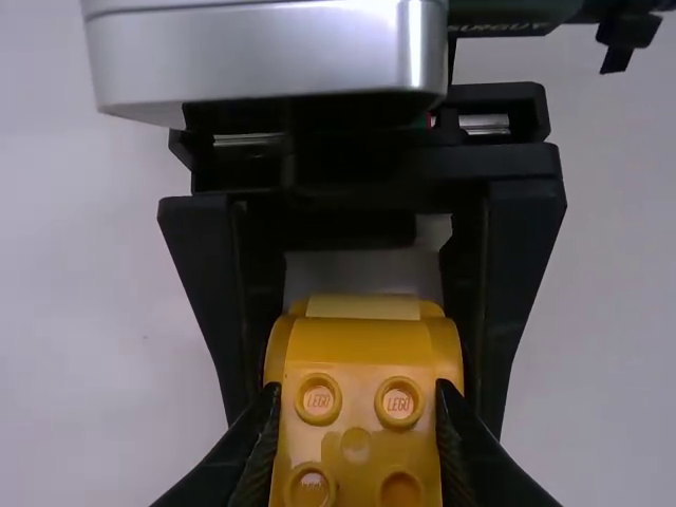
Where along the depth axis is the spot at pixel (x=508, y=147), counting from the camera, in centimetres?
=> 9.6 cm.
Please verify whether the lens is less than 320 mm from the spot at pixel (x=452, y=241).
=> Yes.
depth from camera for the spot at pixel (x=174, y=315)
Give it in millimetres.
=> 158 mm.
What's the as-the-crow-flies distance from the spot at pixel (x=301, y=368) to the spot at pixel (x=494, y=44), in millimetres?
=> 215 mm.
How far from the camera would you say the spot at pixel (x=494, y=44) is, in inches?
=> 8.8 in.
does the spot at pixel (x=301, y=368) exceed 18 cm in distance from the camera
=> No.
